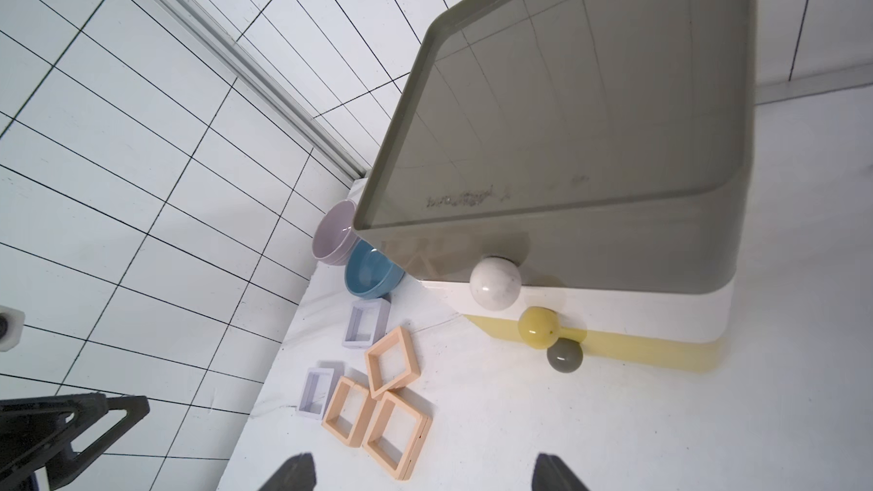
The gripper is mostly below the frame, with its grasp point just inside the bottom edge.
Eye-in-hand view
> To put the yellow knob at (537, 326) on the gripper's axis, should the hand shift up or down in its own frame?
down
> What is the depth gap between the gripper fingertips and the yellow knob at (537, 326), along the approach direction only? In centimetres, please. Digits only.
12.7
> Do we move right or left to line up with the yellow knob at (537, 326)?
right
